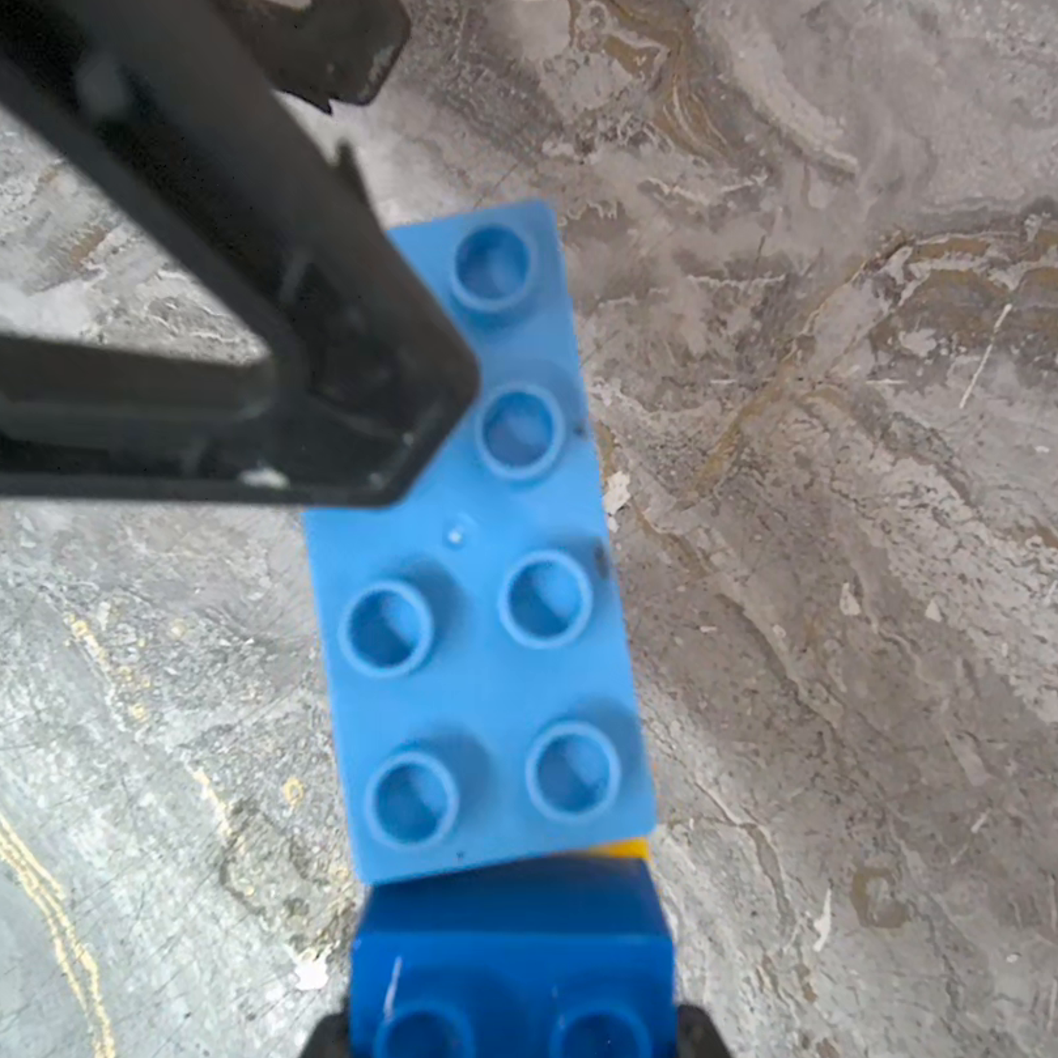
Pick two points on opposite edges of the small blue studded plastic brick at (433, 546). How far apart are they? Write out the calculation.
Actual size: about 3.1 cm
Edge pixels: (312, 567), (605, 517)
Size in pixels = sqrt((605 - 312)^2 + (567 - 517)^2) = 297 px
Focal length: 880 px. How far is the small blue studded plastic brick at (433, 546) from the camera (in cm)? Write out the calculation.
Distance from the camera = focal length * actual size / size in pixels = 880 * 3.1 / 297 = 9.2 cm
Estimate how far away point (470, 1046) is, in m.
0.081
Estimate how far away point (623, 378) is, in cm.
21.1
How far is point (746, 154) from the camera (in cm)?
21.3
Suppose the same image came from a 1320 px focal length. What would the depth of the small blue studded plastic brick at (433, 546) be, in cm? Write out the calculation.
Distance from the camera = focal length * actual size / size in pixels = 1320 * 3.1 / 297 = 13.8 cm
